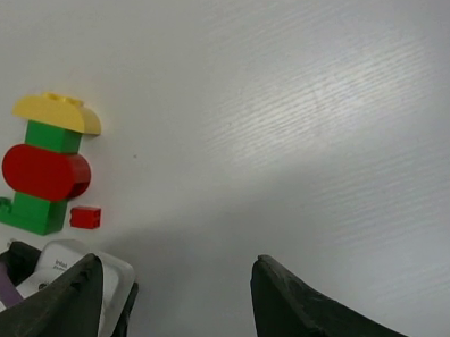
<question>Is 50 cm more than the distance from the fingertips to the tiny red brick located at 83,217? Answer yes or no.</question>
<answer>yes</answer>
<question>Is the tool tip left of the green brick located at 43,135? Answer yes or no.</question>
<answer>no</answer>
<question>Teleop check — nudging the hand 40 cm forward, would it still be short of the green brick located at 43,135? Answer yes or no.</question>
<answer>no</answer>
